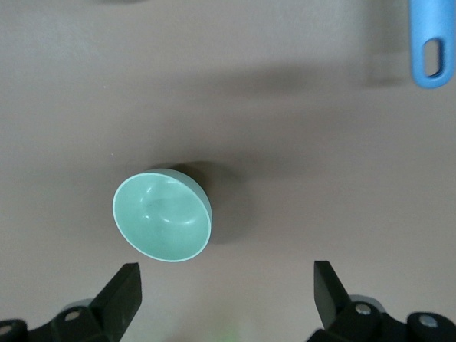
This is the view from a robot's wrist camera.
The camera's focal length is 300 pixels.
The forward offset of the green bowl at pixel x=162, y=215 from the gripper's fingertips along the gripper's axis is 26.8 cm.
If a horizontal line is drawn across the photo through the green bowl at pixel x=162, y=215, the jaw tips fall below it.
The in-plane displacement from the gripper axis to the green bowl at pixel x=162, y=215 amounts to 11.1 cm to the left and 5.5 cm down.
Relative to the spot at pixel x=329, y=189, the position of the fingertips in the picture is lower.
